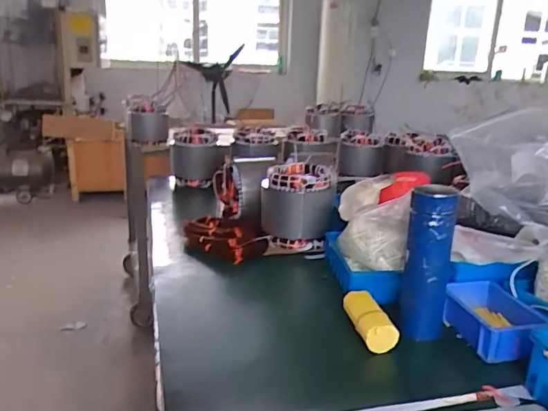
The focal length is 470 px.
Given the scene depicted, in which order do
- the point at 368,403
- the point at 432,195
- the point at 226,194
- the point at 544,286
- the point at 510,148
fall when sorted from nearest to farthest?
1. the point at 368,403
2. the point at 432,195
3. the point at 544,286
4. the point at 510,148
5. the point at 226,194

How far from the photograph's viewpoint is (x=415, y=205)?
653 millimetres

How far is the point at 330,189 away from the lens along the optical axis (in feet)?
3.350

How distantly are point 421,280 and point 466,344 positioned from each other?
0.125 m

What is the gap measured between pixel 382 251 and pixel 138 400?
4.647ft

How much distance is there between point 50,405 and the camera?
1926 mm

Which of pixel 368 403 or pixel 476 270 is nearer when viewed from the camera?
pixel 368 403

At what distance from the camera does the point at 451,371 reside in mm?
607

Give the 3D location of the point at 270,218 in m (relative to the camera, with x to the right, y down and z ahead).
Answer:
(-0.007, 0.030, 1.055)

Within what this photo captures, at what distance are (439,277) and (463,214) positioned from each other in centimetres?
24.3

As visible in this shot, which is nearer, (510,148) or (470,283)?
(470,283)

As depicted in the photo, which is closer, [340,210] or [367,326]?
[367,326]

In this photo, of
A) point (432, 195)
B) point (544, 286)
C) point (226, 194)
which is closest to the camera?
point (432, 195)

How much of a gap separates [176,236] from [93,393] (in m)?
1.155

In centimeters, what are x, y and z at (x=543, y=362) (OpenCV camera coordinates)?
(30.8, 17.9, 54.1)

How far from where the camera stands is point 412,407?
555 mm

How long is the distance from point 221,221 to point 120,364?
1.084 m

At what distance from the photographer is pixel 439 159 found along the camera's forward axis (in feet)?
5.191

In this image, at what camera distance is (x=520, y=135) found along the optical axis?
88.3 centimetres

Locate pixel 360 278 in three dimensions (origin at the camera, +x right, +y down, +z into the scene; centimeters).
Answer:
(14.1, 11.8, 76.8)

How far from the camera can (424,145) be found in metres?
1.603

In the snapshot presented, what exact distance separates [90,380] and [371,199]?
4.916ft

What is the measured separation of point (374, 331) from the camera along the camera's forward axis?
0.642 meters
